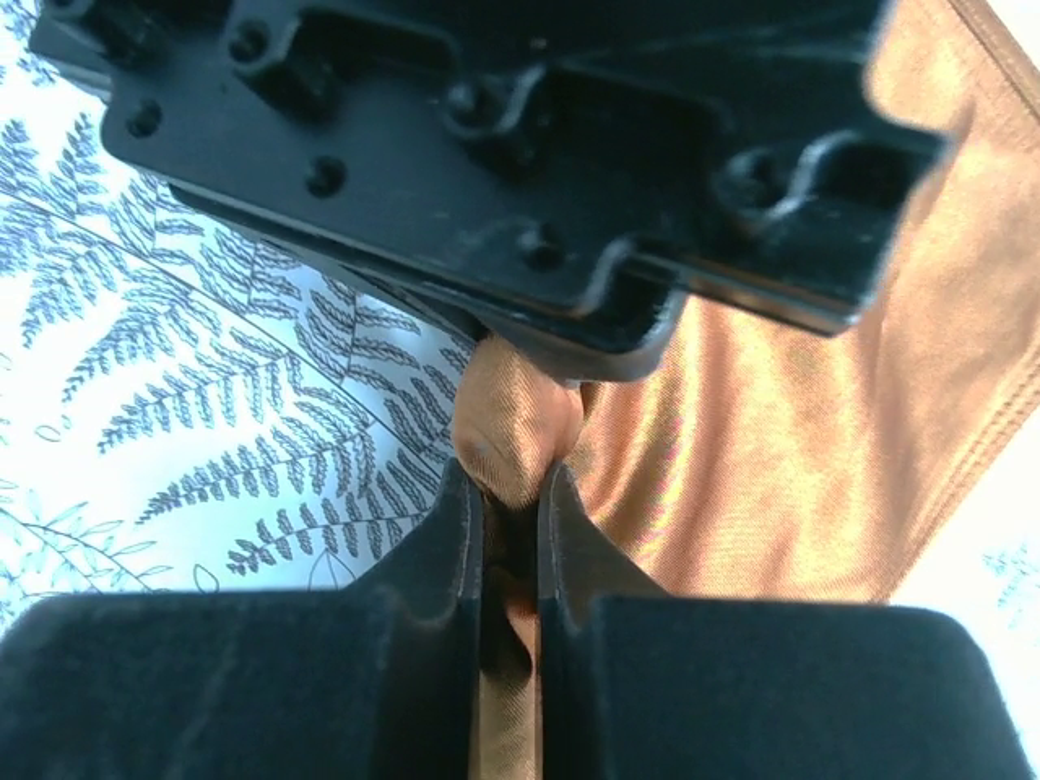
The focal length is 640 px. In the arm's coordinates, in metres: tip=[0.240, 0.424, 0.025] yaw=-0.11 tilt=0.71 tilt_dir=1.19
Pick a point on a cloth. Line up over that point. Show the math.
Cloth: at (785, 463)
Where the gripper would land: (507, 468)
Error right in the image ≈ 0.078 m
Error up in the image ≈ -0.004 m
Image right, in the arm's axes = (cos(yaw), sin(yaw)) = (cos(-0.11), sin(-0.11)) = (0.994, -0.110)
Image up, in the arm's axes = (-sin(yaw), cos(yaw)) = (0.110, 0.994)
Move = error right × image right + error up × image up = 0.078 × (0.994, -0.110) + (-0.004) × (0.110, 0.994) = (0.077, -0.013) m
New position = tip + move = (0.240, 0.424) + (0.077, -0.013) = (0.317, 0.411) m
Distance to move = √(0.077² + (-0.013)²) = 0.078 m
Lined up to begin with (within 0.02 m)? 0.078 ≥ 0.02, so no
